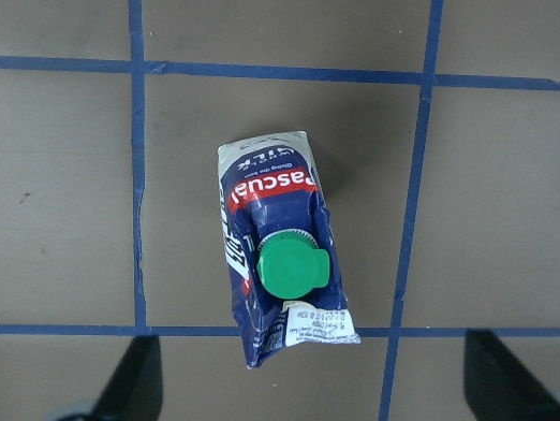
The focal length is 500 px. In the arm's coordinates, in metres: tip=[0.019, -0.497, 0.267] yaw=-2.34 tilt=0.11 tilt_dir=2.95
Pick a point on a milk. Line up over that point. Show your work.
Milk: at (276, 250)
Where the gripper would land: (287, 250)
Offset right in the picture ~ -0.006 m
Offset up in the picture ~ 0.000 m
Picture right, in the arm's axes = (cos(yaw), sin(yaw)) = (cos(-2.34), sin(-2.34)) = (-0.696, -0.718)
Picture up, in the arm's axes = (-sin(yaw), cos(yaw)) = (0.718, -0.696)
Move = offset right * picture right + offset up * picture up = -0.006 * (-0.696, -0.718) + 0.000 * (0.718, -0.696) = (0.004, 0.004) m
Goal = tip + move = (0.019, -0.497) + (0.004, 0.004) = (0.023, -0.493) m
Length of the move = sqrt(0.004**2 + 0.004**2) = 0.006 m
Lined up before moving (within 0.02 m)? 0.006 < 0.02, so yes
